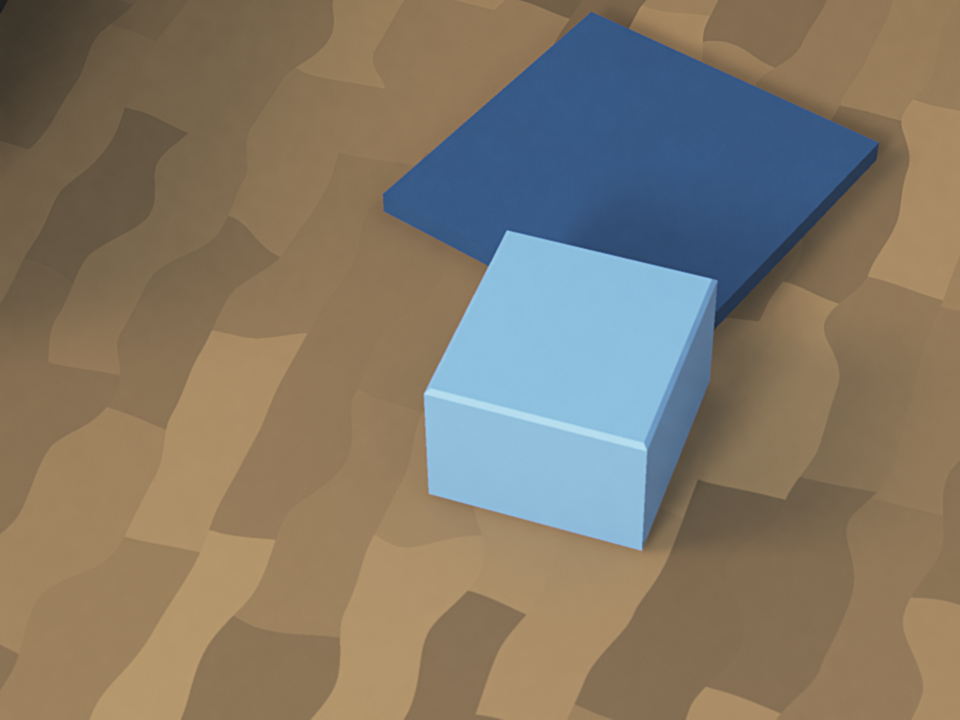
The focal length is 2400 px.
From the camera's point of view, is the surface at 537,343 more than 10 inches away? Return a boolean.
true
How far does the tile located at 635,164 lie from the point of view of this shot? Answer in inches. Just the number.
23.8
I want the one farther from the camera, the surface at 595,647 or the surface at 752,127.
surface at 752,127
From the camera, how far is the block located at 570,388? Answer in inches. Just the number.
20.2
is the surface at 760,258 closer than 30 inches to the camera
Return a boolean.
true
